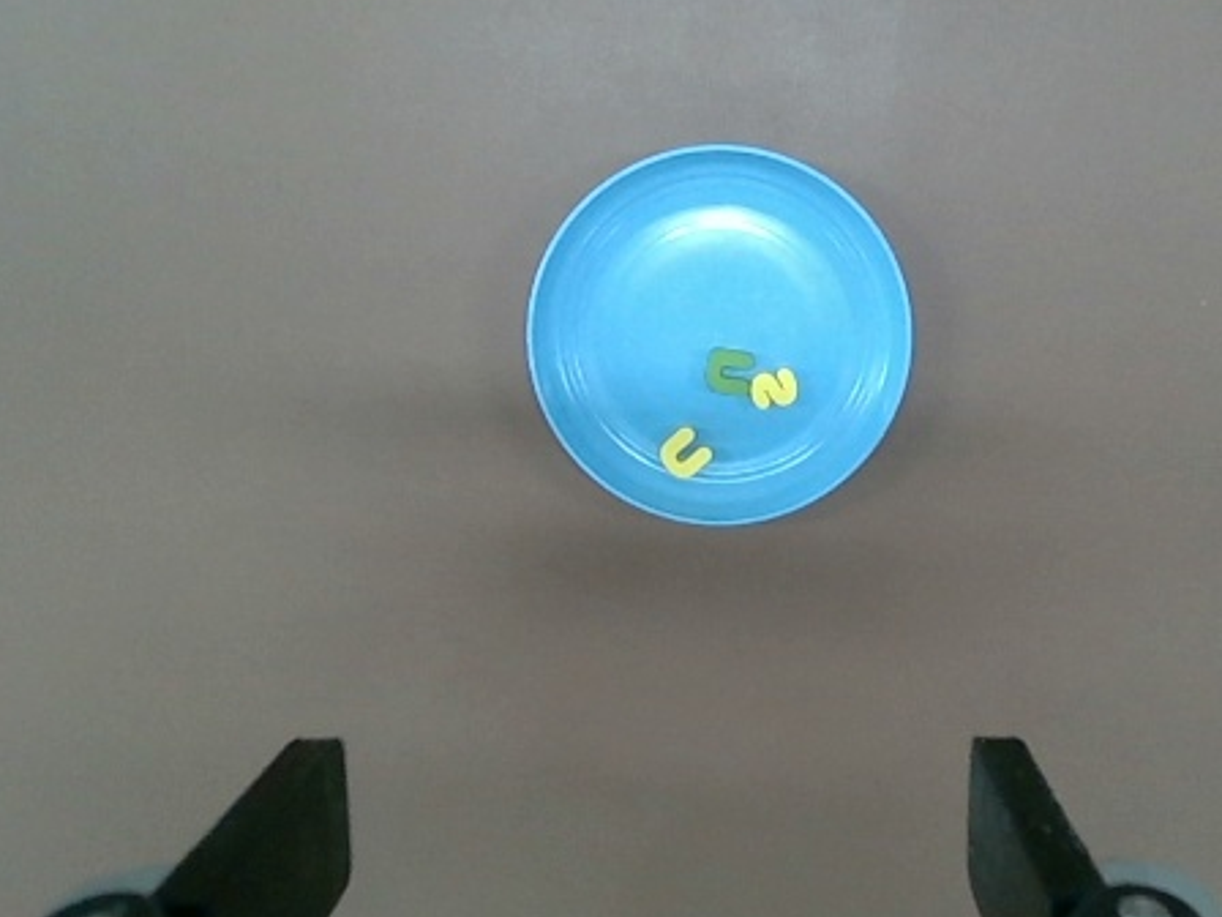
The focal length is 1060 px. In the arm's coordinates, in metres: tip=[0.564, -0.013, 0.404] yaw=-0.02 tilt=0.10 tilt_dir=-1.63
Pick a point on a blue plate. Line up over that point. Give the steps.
Blue plate: at (716, 246)
Spot straight below the gripper: (712, 336)
Offset right in the picture ≈ 0.004 m
Offset up in the picture ≈ 0.047 m
Picture right, in the arm's axes = (cos(yaw), sin(yaw)) = (cos(-0.02), sin(-0.02)) = (1.000, -0.020)
Picture up, in the arm's axes = (-sin(yaw), cos(yaw)) = (0.020, 1.000)
Move = offset right × picture right + offset up × picture up = 0.004 × (1.000, -0.020) + 0.047 × (0.020, 1.000) = (0.005, 0.047) m
Goal = tip + move = (0.564, -0.013) + (0.005, 0.047) = (0.569, 0.034) m
Distance to move = √(0.005² + 0.047²) = 0.047 m
Lined up already (within 0.02 m)? 0.047 ≥ 0.02, so no
